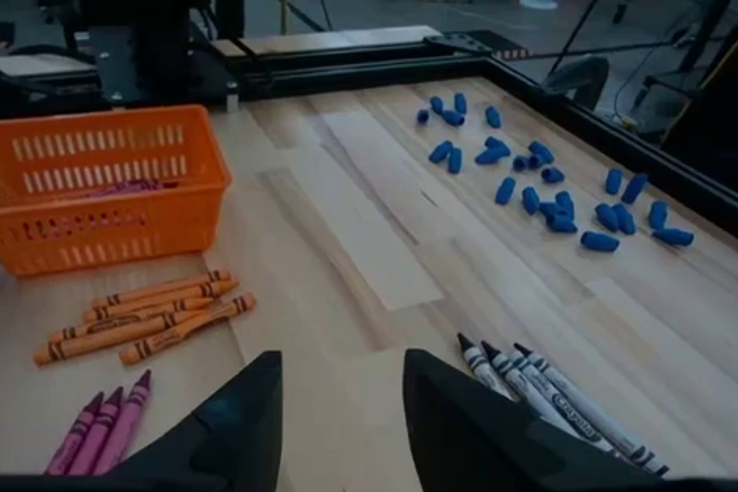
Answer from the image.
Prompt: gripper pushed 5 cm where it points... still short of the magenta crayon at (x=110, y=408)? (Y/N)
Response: Y

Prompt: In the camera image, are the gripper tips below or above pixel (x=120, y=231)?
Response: below

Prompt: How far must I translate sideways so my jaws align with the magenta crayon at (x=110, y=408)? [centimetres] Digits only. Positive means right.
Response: -9.8

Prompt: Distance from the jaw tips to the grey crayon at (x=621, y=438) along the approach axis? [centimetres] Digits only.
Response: 10.7

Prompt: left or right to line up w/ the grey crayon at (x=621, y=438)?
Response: right

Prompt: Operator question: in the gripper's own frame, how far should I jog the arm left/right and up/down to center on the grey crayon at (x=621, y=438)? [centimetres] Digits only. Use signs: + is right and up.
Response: 14.7, -10.0

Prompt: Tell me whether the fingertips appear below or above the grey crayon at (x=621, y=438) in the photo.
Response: above

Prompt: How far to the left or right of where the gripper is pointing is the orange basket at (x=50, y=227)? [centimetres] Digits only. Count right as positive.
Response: -14.8

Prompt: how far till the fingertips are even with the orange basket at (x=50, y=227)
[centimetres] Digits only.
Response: 18.5

